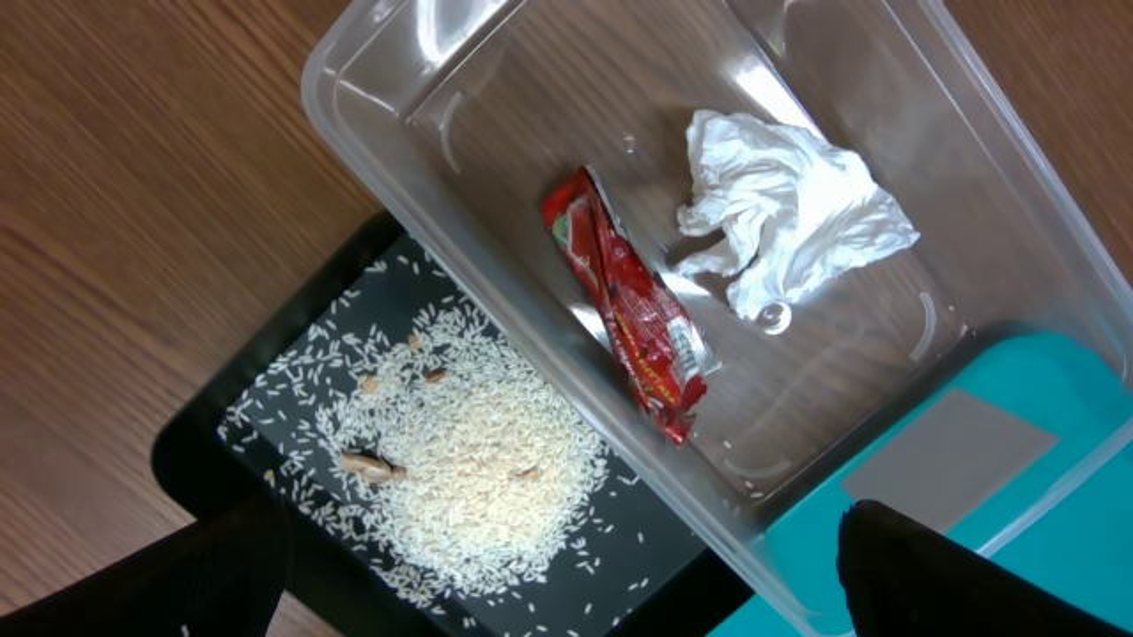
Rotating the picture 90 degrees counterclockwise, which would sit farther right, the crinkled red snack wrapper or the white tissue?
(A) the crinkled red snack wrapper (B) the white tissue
A
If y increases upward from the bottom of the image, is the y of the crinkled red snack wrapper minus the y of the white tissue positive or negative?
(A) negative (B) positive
A
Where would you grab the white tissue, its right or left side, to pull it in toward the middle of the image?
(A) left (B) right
A
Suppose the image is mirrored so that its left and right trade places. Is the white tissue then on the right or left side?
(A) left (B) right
A
